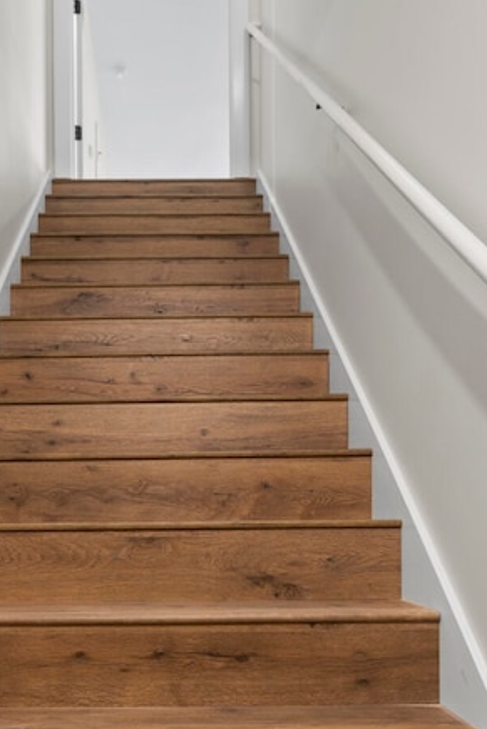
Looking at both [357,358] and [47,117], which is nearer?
[357,358]

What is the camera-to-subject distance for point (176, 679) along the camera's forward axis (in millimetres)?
1803

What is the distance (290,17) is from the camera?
154 inches

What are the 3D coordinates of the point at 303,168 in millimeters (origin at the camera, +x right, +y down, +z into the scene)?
(182, -601, 3521)

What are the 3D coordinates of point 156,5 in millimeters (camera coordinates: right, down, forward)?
(-582, -2328, 7491)

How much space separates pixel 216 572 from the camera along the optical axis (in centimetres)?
208

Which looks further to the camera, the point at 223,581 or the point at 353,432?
the point at 353,432

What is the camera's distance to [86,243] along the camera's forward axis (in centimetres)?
379

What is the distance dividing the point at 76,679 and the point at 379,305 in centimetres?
107

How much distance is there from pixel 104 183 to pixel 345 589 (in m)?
2.98

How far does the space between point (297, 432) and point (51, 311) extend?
3.39ft

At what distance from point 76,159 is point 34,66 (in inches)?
29.1

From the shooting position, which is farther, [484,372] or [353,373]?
[353,373]

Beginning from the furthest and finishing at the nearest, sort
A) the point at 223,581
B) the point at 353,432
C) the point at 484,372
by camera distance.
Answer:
the point at 353,432
the point at 223,581
the point at 484,372

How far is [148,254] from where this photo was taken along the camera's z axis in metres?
3.67

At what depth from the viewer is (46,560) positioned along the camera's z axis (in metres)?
2.08

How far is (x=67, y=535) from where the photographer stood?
2.09m

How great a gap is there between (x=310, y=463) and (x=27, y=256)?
5.46 ft

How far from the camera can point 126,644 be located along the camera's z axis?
5.91 feet

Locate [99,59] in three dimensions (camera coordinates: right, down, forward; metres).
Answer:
(-1.06, -2.21, 8.29)

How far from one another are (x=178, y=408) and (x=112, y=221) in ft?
5.24

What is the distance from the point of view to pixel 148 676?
180cm

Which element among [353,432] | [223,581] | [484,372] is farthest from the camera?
[353,432]
